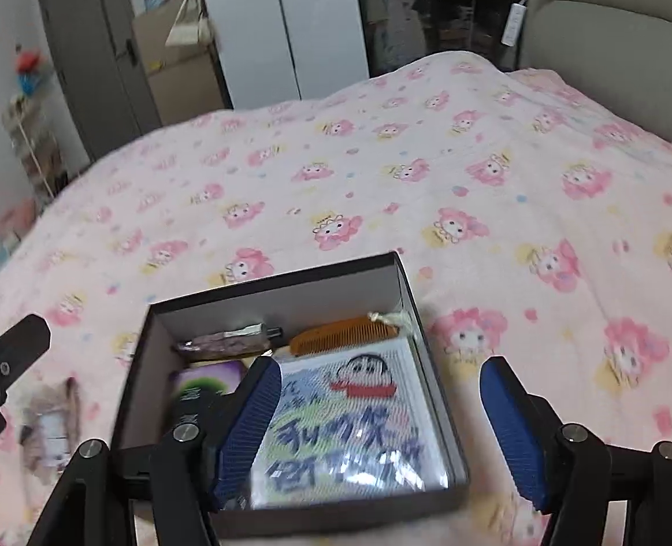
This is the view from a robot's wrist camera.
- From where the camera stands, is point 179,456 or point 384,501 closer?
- I'd say point 179,456.
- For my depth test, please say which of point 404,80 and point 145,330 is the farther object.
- Point 404,80 is more distant.
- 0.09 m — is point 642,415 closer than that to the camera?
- no
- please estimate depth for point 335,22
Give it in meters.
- Roughly 1.494 m.
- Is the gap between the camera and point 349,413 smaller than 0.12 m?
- no
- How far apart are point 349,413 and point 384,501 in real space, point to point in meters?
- approx 0.115 m
